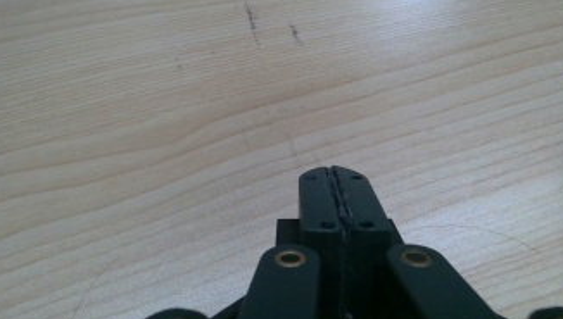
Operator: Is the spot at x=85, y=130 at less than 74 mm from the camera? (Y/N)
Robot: N
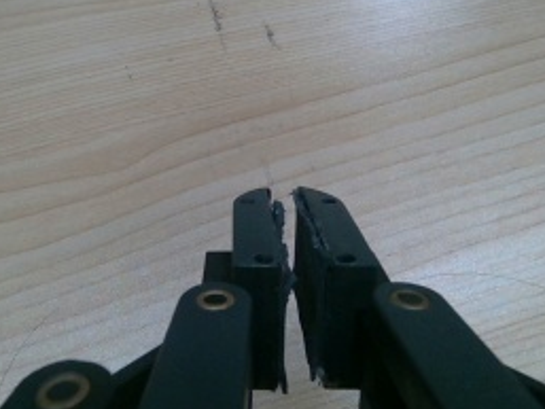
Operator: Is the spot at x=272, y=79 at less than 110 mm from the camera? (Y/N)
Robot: N
